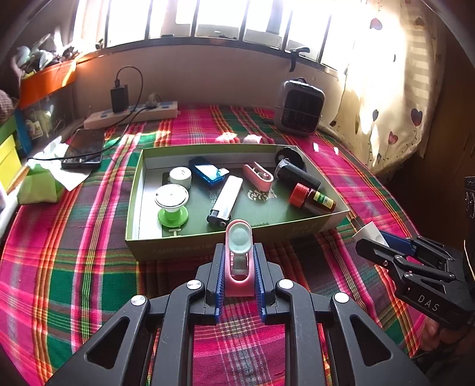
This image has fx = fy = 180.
With the phone as the reference, is the white lighter at [226, 200] to its left or right in the image?
=> right
Is the green suction hook supposed to come closer to the camera or go farther from the camera to get to the lens?
=> closer
To get to the green suction hook, which way along the depth axis does the black cylinder move, closer to the camera or farther from it?
=> closer
With the pink clip as the goal, is the required motion of the white cap at [180, 175] to the left or to the right in the image?
=> right
Moving the green cardboard box at [208, 246] horizontally to reach the phone: right or left?
=> left
